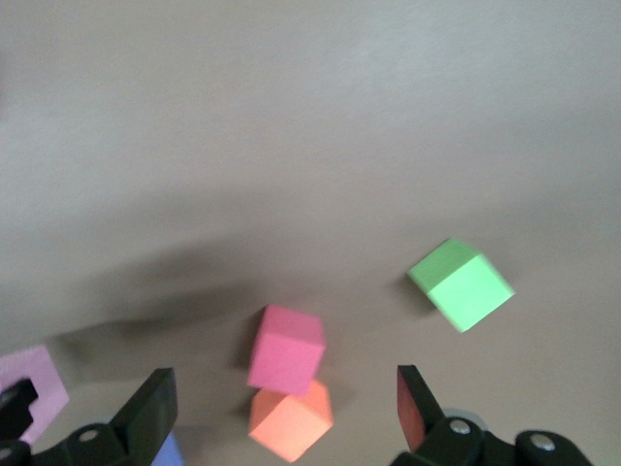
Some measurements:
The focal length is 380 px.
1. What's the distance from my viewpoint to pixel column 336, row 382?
44 centimeters
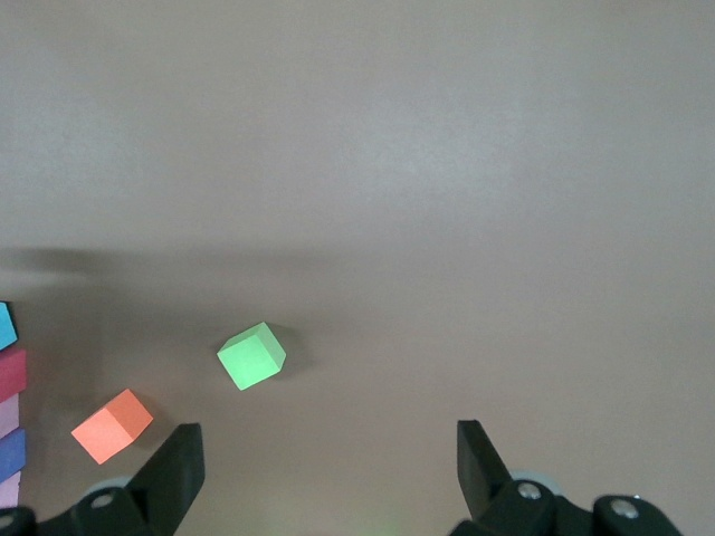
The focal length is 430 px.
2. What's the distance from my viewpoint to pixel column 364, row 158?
57 centimeters
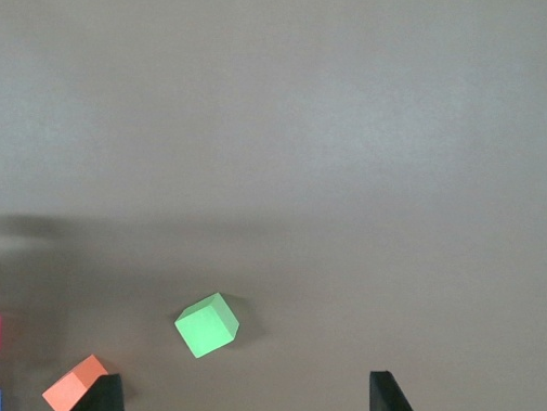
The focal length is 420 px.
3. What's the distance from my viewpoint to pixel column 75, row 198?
62 centimeters
